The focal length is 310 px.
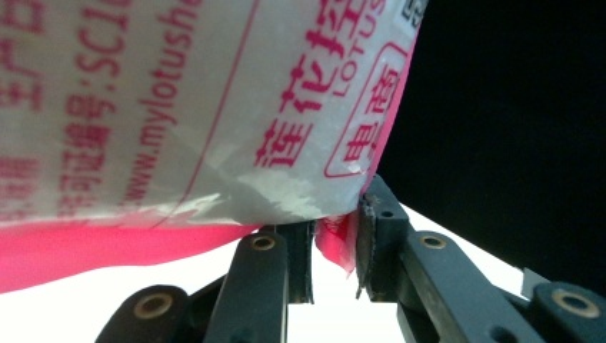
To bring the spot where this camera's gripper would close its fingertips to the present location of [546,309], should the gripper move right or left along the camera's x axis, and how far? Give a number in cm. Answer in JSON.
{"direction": "right", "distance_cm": 3.3}

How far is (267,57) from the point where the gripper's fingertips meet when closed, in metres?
0.073

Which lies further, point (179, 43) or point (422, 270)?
point (422, 270)

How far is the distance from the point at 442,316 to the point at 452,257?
0.049 ft

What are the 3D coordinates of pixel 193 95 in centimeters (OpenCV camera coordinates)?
(-1.6, -1.1, 4.6)

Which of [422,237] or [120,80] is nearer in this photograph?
[120,80]

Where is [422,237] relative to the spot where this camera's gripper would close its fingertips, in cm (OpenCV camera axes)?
(1.8, 0.8, -4.1)

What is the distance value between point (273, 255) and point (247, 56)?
0.132 ft

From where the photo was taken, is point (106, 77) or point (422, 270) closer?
point (106, 77)

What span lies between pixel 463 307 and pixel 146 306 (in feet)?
0.182

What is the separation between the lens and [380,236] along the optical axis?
0.245ft

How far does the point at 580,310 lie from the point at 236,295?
0.060 m

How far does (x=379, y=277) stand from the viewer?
0.079m

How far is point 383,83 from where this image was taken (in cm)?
6.3

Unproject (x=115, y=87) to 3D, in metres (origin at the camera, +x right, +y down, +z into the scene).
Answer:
(-0.025, -0.011, 0.041)

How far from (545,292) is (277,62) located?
6.5 cm

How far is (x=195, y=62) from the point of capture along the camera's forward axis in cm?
4.3

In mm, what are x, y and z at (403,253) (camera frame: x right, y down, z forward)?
(24, 19, 73)

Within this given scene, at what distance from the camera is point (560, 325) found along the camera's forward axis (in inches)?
2.01

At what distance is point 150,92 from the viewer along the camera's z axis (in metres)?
0.043

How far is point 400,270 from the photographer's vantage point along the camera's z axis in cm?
7.6

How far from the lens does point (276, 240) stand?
71mm

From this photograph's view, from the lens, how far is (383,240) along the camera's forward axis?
75 mm

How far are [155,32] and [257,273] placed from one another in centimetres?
4.4
